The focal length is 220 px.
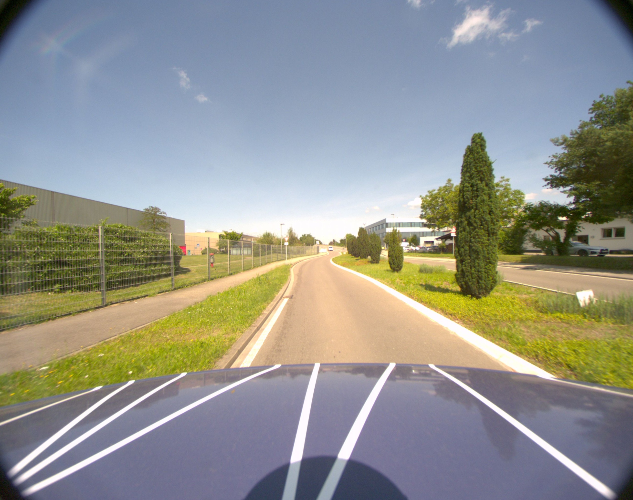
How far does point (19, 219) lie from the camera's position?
522 inches

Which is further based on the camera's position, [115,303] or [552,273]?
[552,273]

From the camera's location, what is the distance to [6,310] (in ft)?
16.7

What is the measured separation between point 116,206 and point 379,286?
64.6 meters

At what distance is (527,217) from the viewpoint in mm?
20444

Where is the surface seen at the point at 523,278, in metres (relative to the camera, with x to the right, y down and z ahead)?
(9.81, 1.25, 10.58)

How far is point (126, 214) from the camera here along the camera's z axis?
5318 centimetres

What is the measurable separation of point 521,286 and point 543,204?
57.8 feet

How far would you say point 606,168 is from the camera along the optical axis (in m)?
11.2

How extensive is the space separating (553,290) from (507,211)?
27.2m

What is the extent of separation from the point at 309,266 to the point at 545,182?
22.5 m

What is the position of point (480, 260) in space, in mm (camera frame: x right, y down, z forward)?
(3931, 203, 5384)

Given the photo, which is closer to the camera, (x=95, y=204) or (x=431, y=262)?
(x=431, y=262)

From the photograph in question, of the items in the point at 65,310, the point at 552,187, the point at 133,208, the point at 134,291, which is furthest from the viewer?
the point at 133,208

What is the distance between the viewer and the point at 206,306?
6297mm

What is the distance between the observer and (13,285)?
5509 mm

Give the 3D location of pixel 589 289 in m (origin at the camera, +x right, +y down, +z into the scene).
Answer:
(9.71, 1.31, 7.94)

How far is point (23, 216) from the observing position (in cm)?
1349

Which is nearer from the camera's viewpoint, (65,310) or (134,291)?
(65,310)

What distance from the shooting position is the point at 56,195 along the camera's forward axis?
38629 millimetres

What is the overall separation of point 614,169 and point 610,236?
21102 mm

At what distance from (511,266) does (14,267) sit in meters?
22.8

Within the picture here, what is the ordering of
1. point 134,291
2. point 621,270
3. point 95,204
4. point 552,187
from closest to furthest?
1. point 134,291
2. point 621,270
3. point 552,187
4. point 95,204
